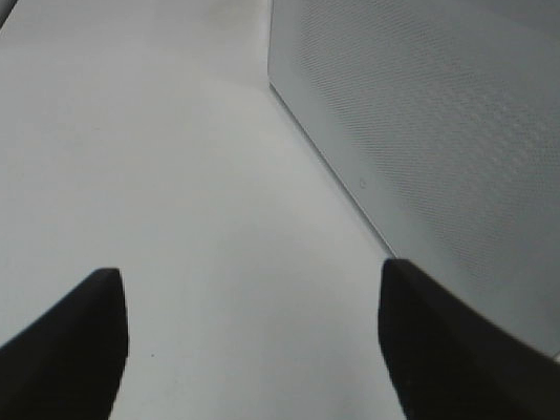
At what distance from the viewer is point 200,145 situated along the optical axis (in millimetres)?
489

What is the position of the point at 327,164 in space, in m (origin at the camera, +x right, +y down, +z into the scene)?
(0.044, -0.043, 0.483)

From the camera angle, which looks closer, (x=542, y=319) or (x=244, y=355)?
(x=542, y=319)

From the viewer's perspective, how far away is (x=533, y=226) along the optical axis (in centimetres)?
27.8

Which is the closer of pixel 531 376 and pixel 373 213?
pixel 531 376

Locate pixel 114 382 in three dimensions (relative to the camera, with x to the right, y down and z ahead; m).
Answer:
(-0.035, 0.037, 0.113)

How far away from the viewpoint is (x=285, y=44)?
0.48 meters

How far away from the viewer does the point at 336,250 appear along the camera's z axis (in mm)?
427

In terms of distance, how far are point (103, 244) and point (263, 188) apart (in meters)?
0.14

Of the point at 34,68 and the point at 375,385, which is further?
the point at 34,68

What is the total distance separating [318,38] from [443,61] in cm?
14.7

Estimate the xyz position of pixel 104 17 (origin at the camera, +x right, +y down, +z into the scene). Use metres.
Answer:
(-0.211, -0.231, 0.603)

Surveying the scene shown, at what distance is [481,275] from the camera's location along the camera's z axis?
32.9 centimetres

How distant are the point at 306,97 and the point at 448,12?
204 millimetres

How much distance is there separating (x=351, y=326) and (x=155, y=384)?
0.14 metres

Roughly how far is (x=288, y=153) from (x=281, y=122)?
0.04 metres

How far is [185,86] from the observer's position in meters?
0.54

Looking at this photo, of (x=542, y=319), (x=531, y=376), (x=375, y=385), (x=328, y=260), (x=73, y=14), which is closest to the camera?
(x=531, y=376)

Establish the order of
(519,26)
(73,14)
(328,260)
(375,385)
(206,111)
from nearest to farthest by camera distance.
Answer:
1. (519,26)
2. (375,385)
3. (328,260)
4. (206,111)
5. (73,14)

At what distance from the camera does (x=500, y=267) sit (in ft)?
1.02

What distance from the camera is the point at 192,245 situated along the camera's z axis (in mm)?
422

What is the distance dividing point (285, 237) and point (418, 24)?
0.20m

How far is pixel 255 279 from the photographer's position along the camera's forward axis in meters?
0.41
